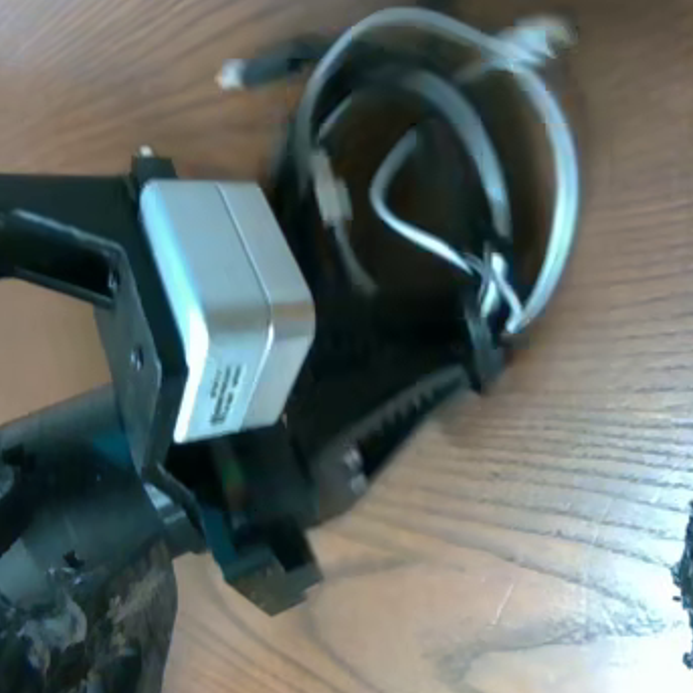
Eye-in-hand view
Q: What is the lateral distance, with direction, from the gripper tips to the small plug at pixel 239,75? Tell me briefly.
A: Looks like 8.0 centimetres left.
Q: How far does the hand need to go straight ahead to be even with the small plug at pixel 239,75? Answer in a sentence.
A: It's 25.2 centimetres.
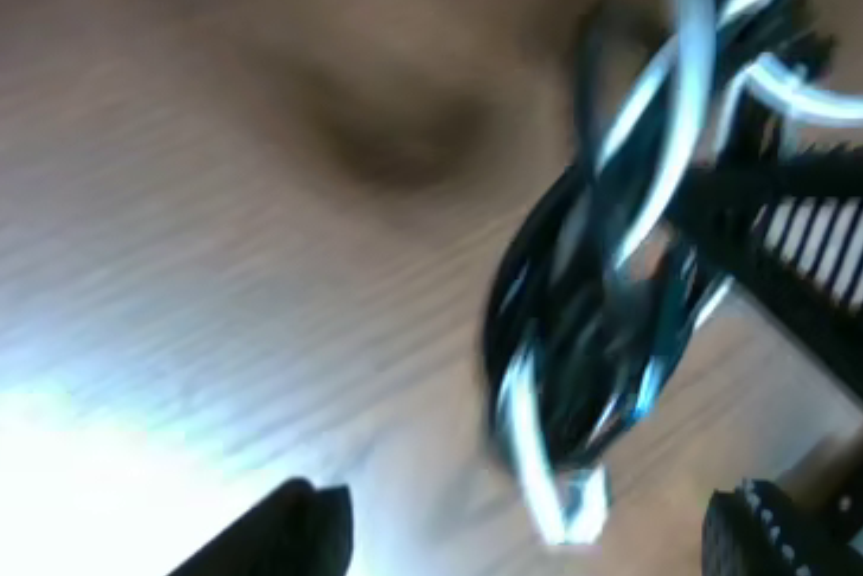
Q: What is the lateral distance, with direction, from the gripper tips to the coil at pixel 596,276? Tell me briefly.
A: Looks like 1.5 centimetres right.
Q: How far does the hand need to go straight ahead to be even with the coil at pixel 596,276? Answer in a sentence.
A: It's 8.5 centimetres.
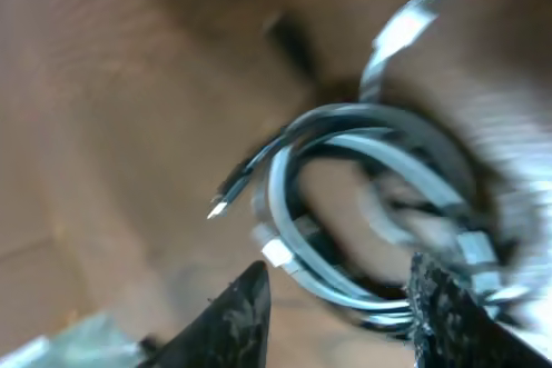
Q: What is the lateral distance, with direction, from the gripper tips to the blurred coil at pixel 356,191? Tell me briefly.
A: Looks like 1.3 centimetres right.
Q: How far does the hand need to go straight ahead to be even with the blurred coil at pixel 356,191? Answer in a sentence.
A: It's 8.9 centimetres.
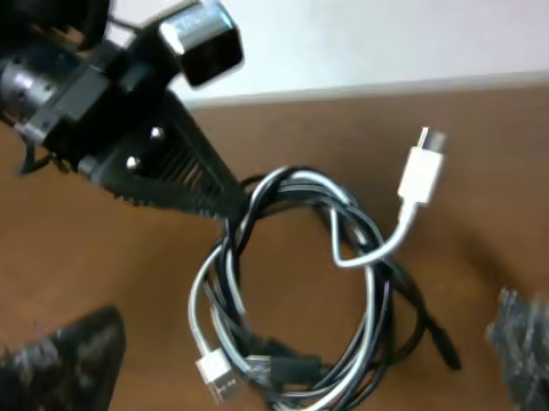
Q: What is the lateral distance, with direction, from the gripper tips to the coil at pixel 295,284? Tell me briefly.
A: Looks like 0.9 centimetres left.
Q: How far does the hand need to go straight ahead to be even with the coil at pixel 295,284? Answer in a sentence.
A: It's 25.7 centimetres.
